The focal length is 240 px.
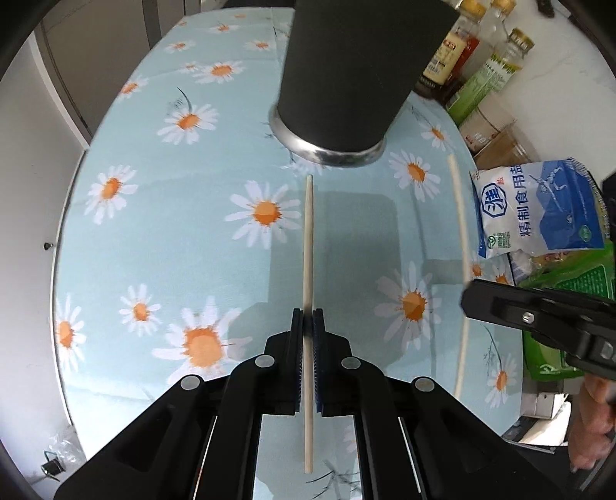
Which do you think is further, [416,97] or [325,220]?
[416,97]

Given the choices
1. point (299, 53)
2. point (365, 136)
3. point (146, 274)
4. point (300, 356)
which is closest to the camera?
point (300, 356)

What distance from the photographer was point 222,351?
0.453ft

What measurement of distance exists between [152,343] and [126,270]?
0.189ft

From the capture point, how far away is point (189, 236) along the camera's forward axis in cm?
15.5

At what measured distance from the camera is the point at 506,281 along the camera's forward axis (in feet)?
0.666

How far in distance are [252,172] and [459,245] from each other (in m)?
0.202

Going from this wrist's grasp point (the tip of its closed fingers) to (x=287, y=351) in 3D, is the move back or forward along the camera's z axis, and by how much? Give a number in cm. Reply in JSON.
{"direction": "back", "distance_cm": 4.2}

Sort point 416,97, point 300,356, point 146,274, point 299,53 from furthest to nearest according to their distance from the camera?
1. point 416,97
2. point 146,274
3. point 299,53
4. point 300,356

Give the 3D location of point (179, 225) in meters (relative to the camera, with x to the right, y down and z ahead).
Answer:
(-0.095, -0.024, 0.156)

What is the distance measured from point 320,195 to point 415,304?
0.115 m

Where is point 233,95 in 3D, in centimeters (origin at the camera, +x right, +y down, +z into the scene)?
(-8.2, -17.5, 20.4)

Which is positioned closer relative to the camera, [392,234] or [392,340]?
[392,340]

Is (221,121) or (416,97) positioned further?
(416,97)

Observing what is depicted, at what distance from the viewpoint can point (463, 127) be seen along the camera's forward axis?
0.242m

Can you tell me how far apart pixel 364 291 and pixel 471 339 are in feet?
0.401

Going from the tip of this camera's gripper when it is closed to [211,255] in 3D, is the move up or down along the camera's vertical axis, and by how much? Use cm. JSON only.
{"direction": "up", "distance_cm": 3.6}

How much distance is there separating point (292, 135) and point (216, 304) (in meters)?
0.150

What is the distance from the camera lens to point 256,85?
0.701 ft

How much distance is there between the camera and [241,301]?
150 mm

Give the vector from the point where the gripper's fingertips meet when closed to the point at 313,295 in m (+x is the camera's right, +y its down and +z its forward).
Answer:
(0.003, -0.009, 0.030)

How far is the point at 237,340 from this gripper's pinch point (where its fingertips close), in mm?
51

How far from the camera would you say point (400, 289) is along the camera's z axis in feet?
0.571

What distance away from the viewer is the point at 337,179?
192 millimetres

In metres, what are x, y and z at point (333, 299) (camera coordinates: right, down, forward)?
(0.017, 0.029, 0.162)

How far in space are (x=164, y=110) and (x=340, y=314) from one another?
0.266 metres

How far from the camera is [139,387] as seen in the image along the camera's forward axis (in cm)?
11.6
